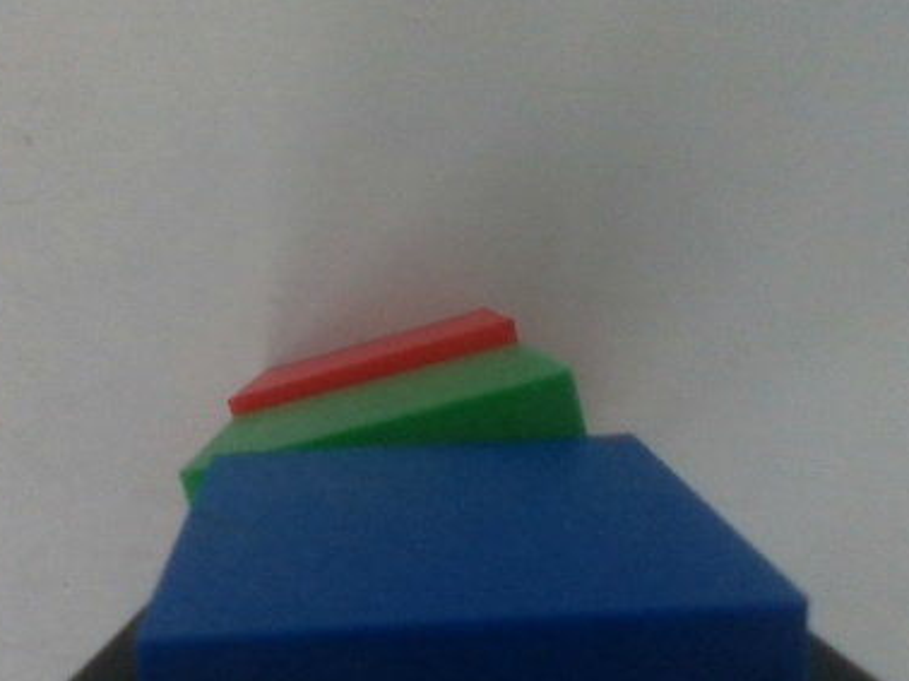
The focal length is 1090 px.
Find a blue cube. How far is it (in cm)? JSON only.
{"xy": [474, 622], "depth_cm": 9.7}
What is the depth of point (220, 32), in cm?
22.8
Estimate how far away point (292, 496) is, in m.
0.140
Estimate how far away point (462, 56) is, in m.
0.231
